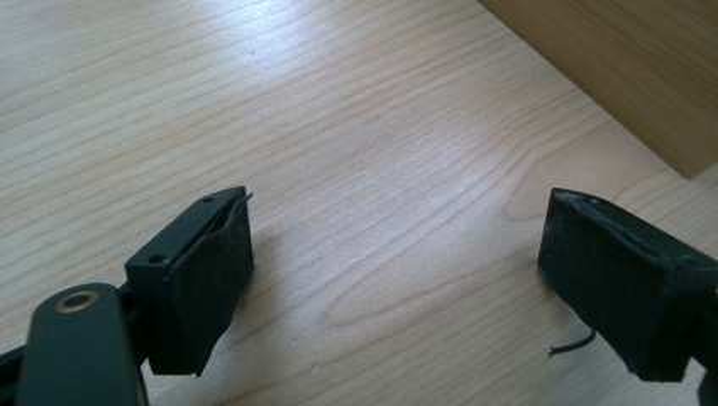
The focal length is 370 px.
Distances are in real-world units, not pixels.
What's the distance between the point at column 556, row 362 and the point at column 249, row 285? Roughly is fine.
~9 cm
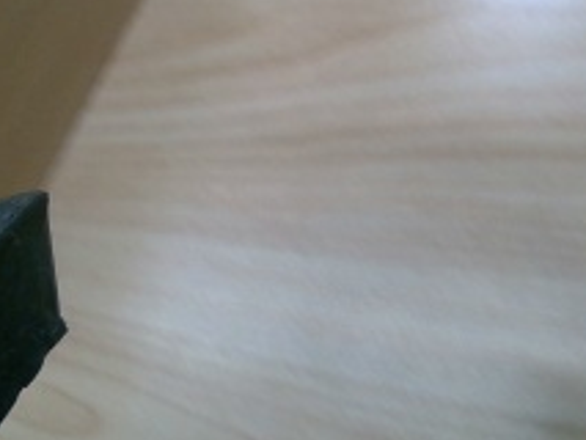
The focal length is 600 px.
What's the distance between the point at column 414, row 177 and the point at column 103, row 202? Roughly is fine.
~9 cm
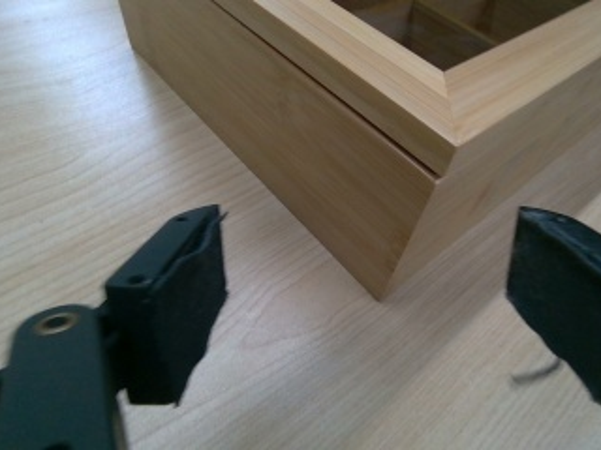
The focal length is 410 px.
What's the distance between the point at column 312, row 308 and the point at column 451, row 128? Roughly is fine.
~9 cm
